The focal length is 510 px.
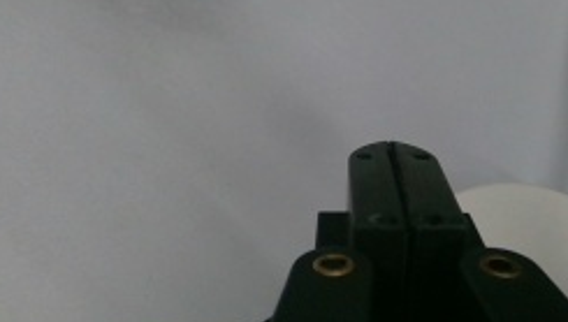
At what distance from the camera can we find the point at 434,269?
0.241 ft

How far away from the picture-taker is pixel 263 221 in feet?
0.49

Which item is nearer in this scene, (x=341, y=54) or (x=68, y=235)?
(x=68, y=235)

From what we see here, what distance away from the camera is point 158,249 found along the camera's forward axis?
0.461ft

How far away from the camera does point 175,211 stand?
145 mm

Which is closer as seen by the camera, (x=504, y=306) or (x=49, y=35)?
(x=504, y=306)

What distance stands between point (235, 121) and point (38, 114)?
5.5 cm

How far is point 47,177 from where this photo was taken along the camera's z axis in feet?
0.47

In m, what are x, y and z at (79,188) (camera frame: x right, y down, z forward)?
(-0.055, 0.007, 0.143)

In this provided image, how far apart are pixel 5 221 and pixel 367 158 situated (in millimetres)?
97

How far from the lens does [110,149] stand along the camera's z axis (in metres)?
0.15

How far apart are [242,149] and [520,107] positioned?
0.11m

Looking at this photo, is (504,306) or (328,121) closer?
(504,306)

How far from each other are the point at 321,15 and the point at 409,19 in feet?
0.12

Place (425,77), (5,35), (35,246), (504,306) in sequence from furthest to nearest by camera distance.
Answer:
1. (425,77)
2. (5,35)
3. (35,246)
4. (504,306)

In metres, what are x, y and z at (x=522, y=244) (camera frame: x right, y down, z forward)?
(0.063, 0.022, 0.127)

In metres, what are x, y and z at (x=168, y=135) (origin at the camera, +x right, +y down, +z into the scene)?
(-0.034, -0.008, 0.154)

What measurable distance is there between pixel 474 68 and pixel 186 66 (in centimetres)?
10.5

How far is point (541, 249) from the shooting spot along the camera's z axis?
0.418 ft

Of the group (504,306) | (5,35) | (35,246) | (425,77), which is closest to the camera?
(504,306)

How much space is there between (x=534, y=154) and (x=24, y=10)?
0.578 feet

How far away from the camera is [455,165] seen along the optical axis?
0.547ft

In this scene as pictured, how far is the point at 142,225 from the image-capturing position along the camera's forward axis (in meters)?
0.14
